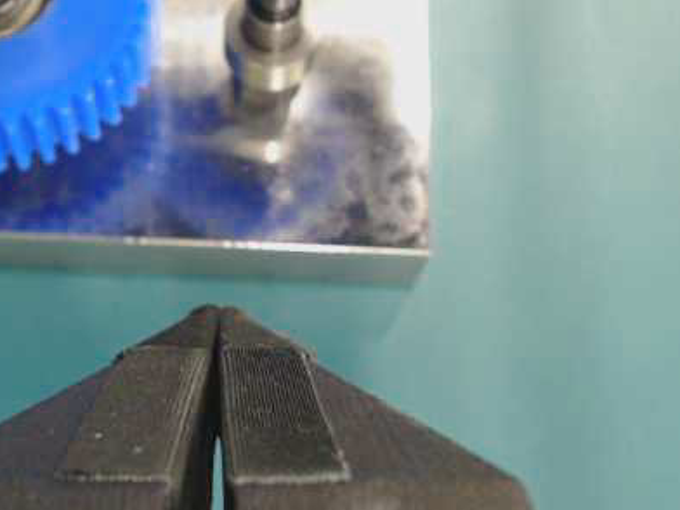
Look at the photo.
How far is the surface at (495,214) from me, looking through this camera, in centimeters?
About 31 centimeters

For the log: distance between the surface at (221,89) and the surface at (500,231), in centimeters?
About 9 centimeters

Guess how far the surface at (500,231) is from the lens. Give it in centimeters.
About 31 centimeters

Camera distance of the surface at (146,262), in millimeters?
About 290 millimeters

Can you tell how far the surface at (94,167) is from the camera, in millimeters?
About 285 millimeters

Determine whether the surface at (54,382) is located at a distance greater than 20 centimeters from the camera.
Yes

